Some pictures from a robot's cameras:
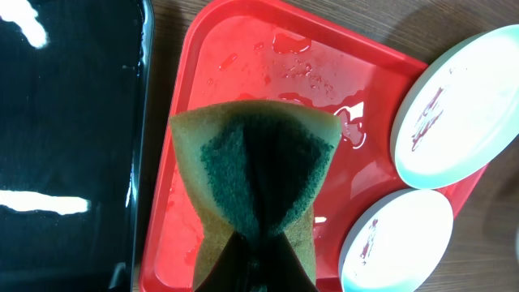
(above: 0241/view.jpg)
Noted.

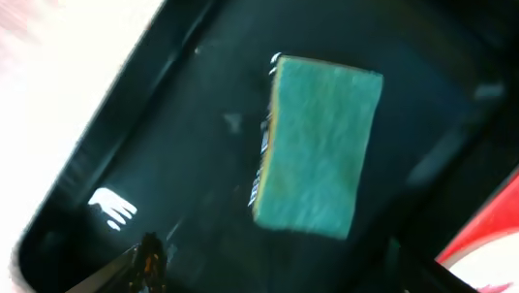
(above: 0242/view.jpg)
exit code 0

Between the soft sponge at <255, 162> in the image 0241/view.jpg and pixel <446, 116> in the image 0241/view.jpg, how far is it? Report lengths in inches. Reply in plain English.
Looks like 11.6 in.
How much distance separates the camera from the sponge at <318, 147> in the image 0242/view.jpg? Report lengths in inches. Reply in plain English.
6.3 in from the camera.
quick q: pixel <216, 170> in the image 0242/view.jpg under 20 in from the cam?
Yes.
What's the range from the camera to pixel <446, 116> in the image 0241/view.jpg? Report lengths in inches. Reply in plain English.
11.4 in from the camera.
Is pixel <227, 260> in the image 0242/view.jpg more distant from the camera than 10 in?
No.
